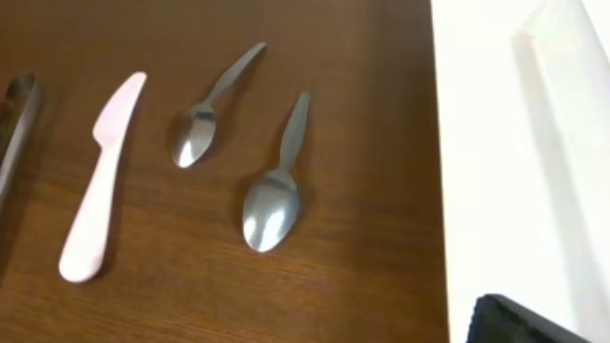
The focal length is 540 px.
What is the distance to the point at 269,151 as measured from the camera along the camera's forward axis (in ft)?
1.060

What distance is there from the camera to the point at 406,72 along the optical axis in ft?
1.259

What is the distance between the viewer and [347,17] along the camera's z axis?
43.2 centimetres

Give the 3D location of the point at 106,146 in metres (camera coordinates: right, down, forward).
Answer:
(-0.121, -0.015, 0.316)

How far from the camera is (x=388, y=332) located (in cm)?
24.9

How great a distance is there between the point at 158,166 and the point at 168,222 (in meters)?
0.043

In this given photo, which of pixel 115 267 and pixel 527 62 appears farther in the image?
pixel 527 62

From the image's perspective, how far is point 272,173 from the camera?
0.951 feet

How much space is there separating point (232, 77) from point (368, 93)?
92 millimetres

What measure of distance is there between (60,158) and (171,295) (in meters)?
0.124

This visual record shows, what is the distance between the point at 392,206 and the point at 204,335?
120mm

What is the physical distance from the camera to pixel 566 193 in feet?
1.011

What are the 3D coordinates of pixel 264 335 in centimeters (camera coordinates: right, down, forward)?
(-1.9, 7.2, 24.3)

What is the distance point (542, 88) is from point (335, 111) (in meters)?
0.133

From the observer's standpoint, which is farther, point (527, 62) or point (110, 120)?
point (527, 62)

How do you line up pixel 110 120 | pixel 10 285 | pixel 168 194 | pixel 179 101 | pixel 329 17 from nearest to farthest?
1. pixel 10 285
2. pixel 168 194
3. pixel 110 120
4. pixel 179 101
5. pixel 329 17

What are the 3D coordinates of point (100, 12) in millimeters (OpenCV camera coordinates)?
(-175, -137, 435)

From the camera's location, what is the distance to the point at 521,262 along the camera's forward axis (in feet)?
0.909

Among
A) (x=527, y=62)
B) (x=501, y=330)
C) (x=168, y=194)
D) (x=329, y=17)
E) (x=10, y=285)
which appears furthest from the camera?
(x=329, y=17)

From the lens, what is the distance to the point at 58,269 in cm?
25.9

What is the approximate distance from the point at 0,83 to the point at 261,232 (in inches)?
9.35

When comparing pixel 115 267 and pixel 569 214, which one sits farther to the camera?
pixel 569 214

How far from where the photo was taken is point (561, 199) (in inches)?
12.03
